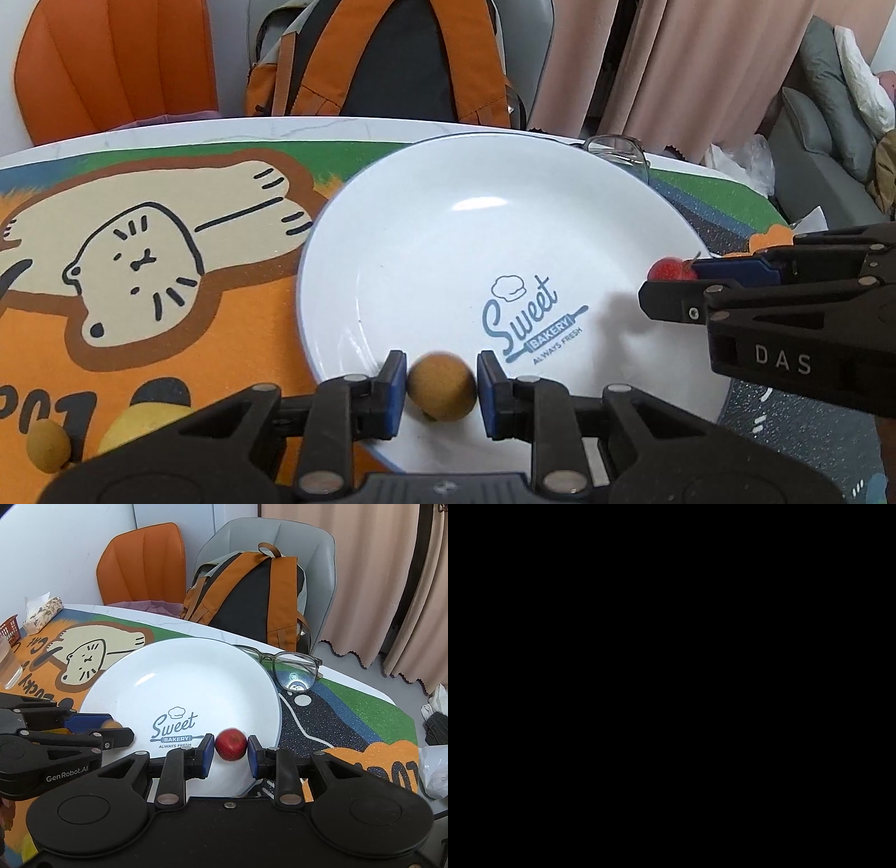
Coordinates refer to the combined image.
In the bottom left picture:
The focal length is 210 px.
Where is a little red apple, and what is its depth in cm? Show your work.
Location: (231, 744)
Edge pixels: (220, 732), (243, 756)
Span in the image = √((243 - 220)² + (756 - 732)²) = 33 px
Actual span ≈ 2.3 cm
Depth = focal length × actual span / span in the image = 210 × 2.3 / 33 = 14.6 cm
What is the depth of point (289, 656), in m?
0.263
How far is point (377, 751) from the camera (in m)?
0.184
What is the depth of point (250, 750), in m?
0.121
